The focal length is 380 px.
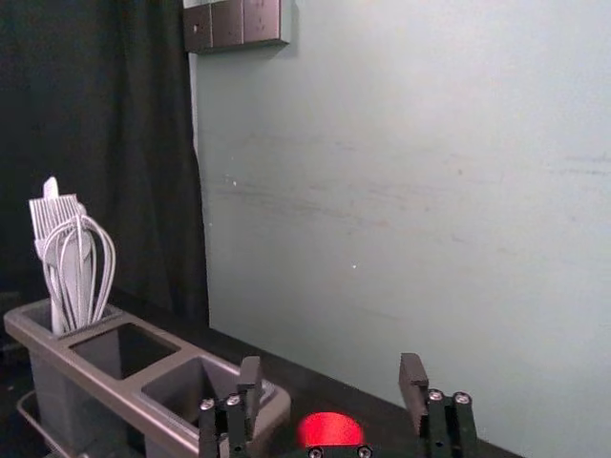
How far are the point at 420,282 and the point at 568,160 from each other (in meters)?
0.304

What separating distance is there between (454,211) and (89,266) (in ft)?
1.804

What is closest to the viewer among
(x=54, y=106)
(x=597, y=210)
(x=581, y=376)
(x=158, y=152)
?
(x=597, y=210)

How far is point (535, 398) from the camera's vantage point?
0.634 m

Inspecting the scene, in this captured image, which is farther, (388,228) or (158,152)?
(158,152)

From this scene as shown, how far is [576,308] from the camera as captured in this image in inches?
22.54

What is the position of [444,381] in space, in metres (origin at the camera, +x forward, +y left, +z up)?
(0.715, -0.267, -0.290)

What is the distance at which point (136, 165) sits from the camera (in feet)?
2.809

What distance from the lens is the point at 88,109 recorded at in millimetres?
769

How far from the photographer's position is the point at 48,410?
290 millimetres

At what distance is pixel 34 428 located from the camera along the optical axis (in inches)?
14.92

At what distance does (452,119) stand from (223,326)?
757 millimetres

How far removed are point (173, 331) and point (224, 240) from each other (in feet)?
1.268

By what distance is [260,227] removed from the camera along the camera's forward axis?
0.874 m

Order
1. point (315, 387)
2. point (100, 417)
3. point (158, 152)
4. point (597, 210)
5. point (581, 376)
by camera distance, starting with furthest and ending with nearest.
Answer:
point (158, 152) > point (581, 376) > point (597, 210) > point (315, 387) > point (100, 417)

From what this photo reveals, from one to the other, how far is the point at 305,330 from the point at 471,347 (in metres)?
0.358

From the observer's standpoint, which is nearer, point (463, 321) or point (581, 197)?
point (581, 197)

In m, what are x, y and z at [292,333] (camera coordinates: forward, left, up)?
(0.892, 0.029, -0.246)

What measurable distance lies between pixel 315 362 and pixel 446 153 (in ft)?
1.787

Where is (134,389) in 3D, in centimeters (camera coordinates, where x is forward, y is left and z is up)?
(20.5, 9.4, -8.8)

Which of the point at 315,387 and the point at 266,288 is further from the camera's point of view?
the point at 266,288

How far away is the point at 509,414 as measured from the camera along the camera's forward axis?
663 mm

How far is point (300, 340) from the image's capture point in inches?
34.77
